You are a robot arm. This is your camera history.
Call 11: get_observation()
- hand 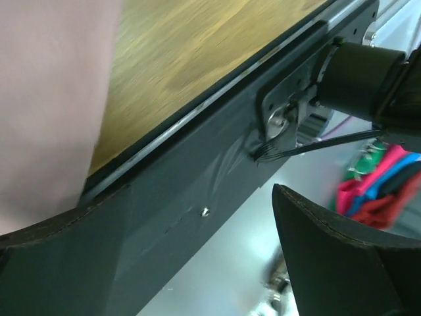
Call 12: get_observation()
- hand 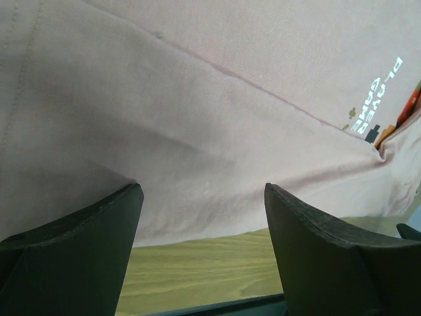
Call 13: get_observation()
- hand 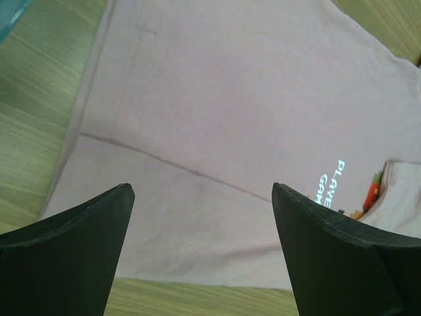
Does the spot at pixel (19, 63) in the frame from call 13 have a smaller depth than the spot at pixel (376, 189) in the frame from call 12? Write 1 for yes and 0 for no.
1
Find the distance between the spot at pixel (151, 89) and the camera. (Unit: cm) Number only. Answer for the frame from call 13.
23.1
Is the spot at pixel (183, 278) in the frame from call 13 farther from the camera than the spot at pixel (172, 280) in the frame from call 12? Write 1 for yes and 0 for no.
1
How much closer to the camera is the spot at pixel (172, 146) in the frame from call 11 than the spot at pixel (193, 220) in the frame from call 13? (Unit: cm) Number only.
10.5
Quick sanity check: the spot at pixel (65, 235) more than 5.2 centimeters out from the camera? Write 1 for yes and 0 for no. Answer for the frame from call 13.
1
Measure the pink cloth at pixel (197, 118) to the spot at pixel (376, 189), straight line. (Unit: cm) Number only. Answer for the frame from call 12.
35.8
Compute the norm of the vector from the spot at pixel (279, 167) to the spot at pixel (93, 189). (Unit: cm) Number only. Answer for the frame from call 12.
14.8
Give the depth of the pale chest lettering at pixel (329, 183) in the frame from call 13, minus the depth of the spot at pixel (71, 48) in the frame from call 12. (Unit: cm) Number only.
24.0
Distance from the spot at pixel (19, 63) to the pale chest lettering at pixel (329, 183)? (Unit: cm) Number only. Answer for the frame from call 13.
35.2
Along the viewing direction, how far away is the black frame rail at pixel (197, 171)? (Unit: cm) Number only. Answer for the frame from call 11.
19.8
